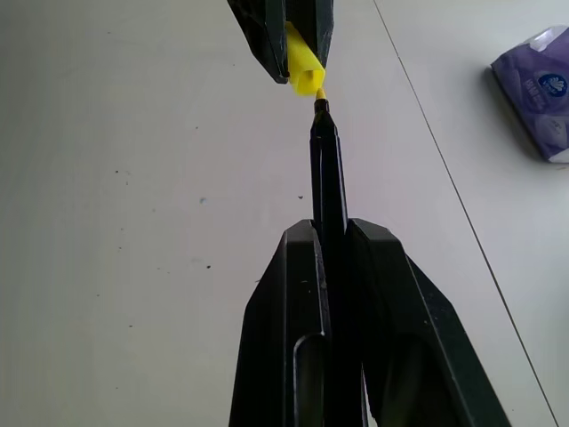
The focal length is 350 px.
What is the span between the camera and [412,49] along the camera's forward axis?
329 millimetres

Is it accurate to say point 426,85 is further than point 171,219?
Yes

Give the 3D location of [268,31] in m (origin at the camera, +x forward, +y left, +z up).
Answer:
(0.110, 0.004, 0.058)

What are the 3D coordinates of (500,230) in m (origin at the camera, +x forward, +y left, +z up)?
(0.259, -0.164, -0.013)

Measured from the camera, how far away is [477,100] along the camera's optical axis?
0.320 meters

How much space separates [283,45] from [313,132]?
0.032 meters

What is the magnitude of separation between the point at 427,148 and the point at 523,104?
4.59 inches

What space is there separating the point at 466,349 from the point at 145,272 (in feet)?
0.542

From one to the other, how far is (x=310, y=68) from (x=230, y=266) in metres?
0.124

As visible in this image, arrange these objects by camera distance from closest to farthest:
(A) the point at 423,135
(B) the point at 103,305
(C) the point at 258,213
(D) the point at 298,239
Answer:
(D) the point at 298,239, (B) the point at 103,305, (C) the point at 258,213, (A) the point at 423,135

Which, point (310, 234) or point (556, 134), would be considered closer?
point (310, 234)

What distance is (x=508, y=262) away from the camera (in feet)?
0.813

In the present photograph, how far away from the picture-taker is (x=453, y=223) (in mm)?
252

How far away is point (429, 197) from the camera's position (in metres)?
0.257

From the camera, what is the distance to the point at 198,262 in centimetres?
19.7

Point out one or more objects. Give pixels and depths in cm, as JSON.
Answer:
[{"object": "thin black marker", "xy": [327, 181], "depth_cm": 9.6}]

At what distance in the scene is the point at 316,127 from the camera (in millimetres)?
105

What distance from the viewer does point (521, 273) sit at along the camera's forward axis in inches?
9.70
